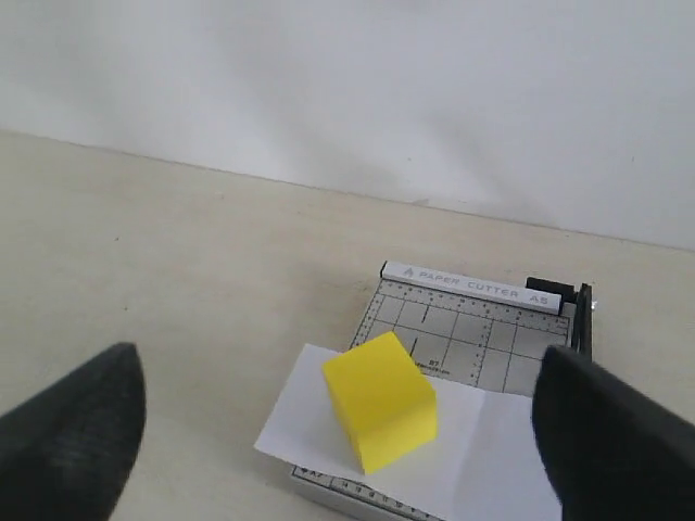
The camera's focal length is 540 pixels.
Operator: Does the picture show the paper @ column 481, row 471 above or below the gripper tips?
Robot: Below.
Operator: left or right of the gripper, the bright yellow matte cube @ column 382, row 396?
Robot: Right.
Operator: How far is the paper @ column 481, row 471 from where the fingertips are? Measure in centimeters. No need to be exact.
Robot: 30 cm.
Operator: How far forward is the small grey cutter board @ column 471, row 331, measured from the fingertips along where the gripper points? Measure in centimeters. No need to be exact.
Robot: 31 cm.
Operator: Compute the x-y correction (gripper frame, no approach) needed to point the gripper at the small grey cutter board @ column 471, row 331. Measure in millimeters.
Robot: Right by 116 mm / down by 165 mm.
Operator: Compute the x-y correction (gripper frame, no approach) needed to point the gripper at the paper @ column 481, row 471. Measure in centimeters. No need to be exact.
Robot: Right by 10 cm / down by 21 cm.
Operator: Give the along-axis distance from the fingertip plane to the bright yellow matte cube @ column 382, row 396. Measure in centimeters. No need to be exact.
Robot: 20 cm.
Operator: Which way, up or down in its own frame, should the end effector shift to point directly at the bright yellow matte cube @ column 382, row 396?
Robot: Down.
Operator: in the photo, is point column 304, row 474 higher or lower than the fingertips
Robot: Lower.
